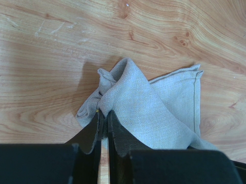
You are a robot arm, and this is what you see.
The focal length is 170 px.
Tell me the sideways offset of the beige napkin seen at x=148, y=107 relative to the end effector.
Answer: 4.4 cm right
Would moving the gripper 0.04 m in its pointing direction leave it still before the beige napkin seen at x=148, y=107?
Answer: no
